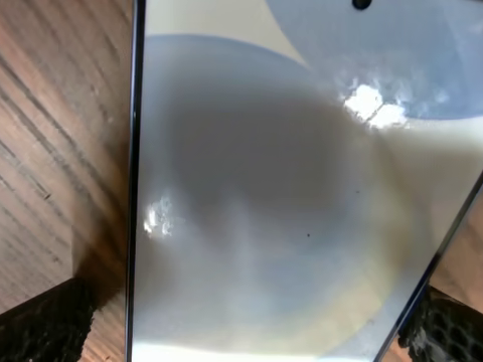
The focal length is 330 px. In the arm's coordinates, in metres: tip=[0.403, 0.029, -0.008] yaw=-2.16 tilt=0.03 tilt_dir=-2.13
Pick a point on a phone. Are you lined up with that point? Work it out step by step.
Phone: pixel (327, 112)
Going straight down, the gripper lands at: (246, 295)
Gap right in the image ≈ 0.017 m
Gap up in the image ≈ 0.055 m
Image right, in the arm's axes = (cos(yaw), sin(yaw)) = (cos(-2.16), sin(-2.16)) = (-0.556, -0.831)
Image up, in the arm's axes = (-sin(yaw), cos(yaw)) = (0.831, -0.556)
Move = gap right * image right + gap up * image up = 0.017 * (-0.556, -0.831) + 0.055 * (0.831, -0.556) = (0.036, -0.045) m
Target = tip + move = (0.403, 0.029) + (0.036, -0.045) = (0.439, -0.016) m
Distance to move = sqrt(0.036^2 + (-0.045)^2) = 0.058 m
Lined up (within 0.02 m)? 0.058 >= 0.02, so no
